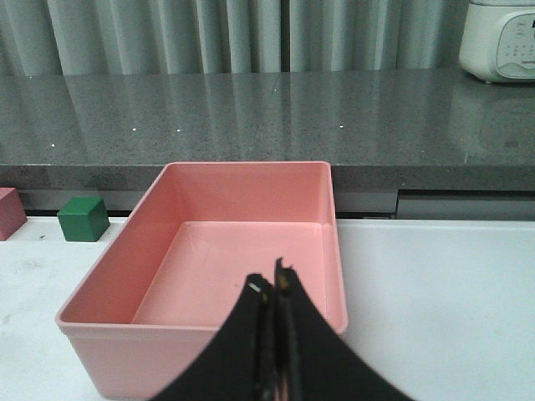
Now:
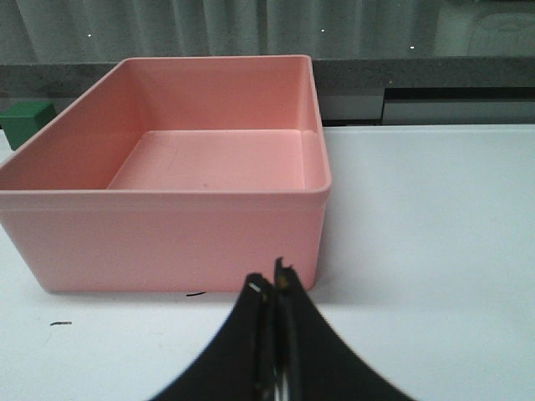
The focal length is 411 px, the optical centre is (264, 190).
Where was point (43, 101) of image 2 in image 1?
[95, 196]
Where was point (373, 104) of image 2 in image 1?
[387, 200]
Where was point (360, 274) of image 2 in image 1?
hidden
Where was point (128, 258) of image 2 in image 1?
[171, 374]
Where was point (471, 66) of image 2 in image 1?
[477, 173]
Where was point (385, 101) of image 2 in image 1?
[399, 198]
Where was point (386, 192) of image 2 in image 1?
[398, 297]
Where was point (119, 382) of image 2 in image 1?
out of view
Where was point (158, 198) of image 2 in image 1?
[200, 332]
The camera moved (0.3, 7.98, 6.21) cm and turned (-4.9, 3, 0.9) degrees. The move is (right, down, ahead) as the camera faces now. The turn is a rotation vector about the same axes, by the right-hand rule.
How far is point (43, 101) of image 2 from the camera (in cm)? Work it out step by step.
Match in image 1: (95, 196)
Lens distortion: small
With the camera's turn undone = (95, 196) rotated by (4.9, -3, -0.9) degrees = (69, 163)
Parallax in y = 163 − 101 = 62 px
Pixels from centre = 163 − 190 = -27 px
Depth = (focal length × move down − pixels from centre × move ahead) ÷ parallax = (411 × 7.98 − (-27) × 6.21) ÷ 62 = (3279.78 − (-167.67)) ÷ 62 = 3447.45 ÷ 62 = 55.6 cm
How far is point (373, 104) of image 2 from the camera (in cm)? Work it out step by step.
Match in image 1: (387, 200)
Lens distortion: small
With the camera's turn undone = (387, 200) rotated by (4.9, -3, -0.9) degrees = (364, 163)
Parallax in y = 163 − 104 = 59 px
Pixels from centre = 163 − 190 = -27 px
Depth = (focal length × move down − pixels from centre × move ahead) ÷ parallax = (411 × 7.98 − (-27) × 6.21) ÷ 59 = (3279.78 − (-167.67)) ÷ 59 = 3447.45 ÷ 59 = 58.4 cm
